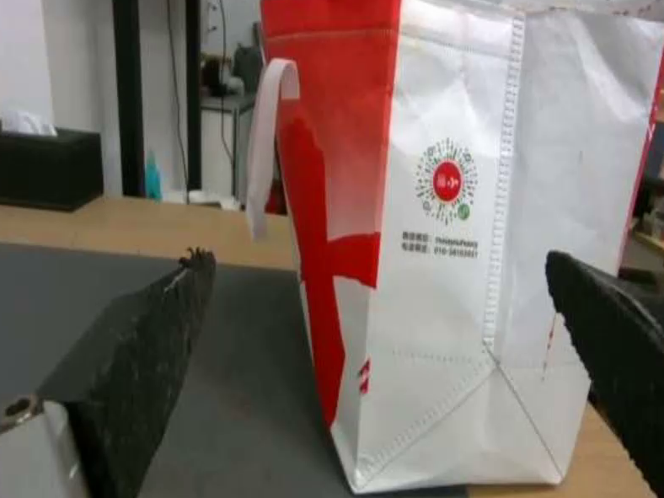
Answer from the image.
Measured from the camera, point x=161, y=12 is 1.33 m away.
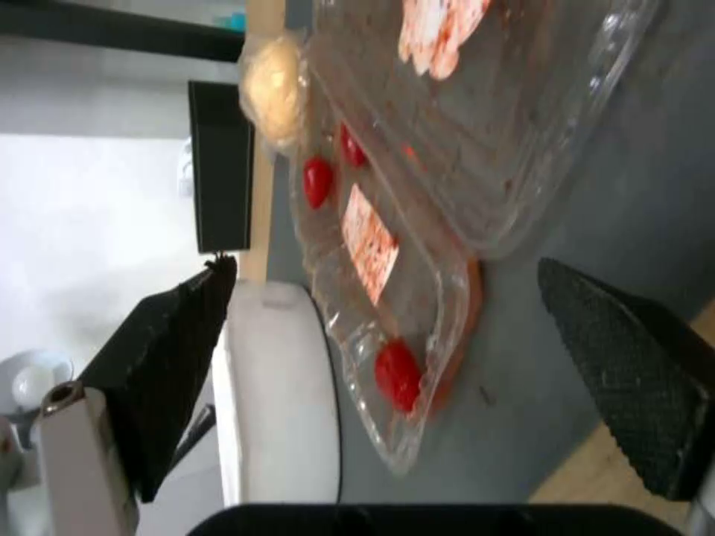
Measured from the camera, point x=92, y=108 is 0.67 m away.
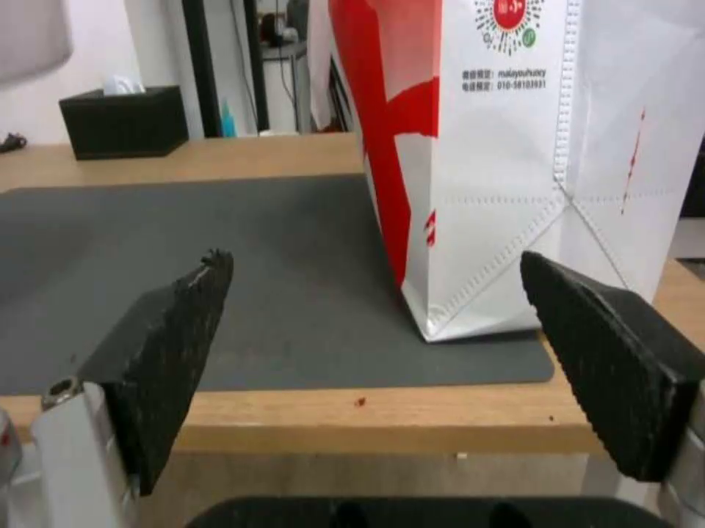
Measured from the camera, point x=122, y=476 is 0.07 m away.
